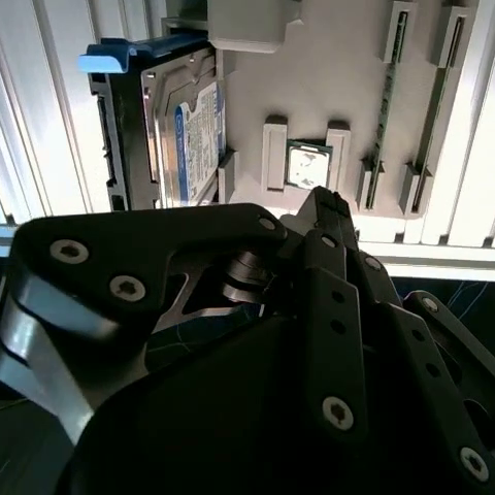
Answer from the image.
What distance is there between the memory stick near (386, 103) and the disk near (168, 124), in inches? 6.4in
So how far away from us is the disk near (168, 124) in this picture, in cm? 18.8cm
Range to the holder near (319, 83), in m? 0.296m
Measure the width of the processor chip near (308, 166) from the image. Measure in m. 0.033m
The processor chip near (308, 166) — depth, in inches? 12.6in
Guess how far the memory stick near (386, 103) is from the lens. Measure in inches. 11.2in
